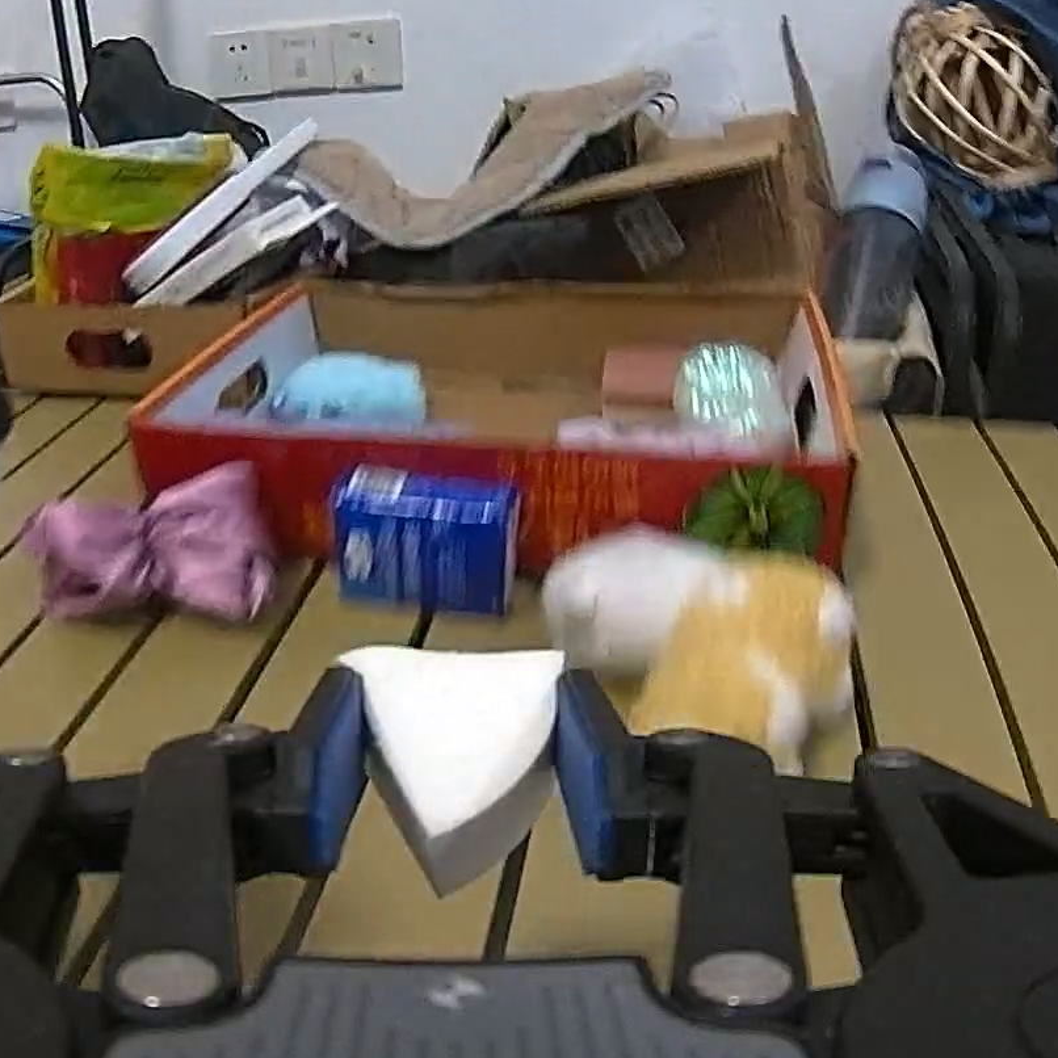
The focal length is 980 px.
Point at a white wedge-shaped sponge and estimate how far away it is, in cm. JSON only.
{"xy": [464, 751], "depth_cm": 13.2}
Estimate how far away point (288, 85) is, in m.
1.16
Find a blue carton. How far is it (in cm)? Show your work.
Pixel: (427, 541)
Edge pixels: (332, 532), (512, 551)
Span in the image = √((512 - 332)² + (551 - 532)²) = 181 px
Actual span ≈ 7.5 cm
Depth = focal length · actual span / span in the image = 980 · 7.5 / 181 = 40.6 cm
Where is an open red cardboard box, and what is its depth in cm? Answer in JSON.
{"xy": [496, 469], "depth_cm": 40.2}
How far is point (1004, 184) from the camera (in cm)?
82.8
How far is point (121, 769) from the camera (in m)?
0.33
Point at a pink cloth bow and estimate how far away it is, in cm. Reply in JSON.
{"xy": [155, 548], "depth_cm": 40.4}
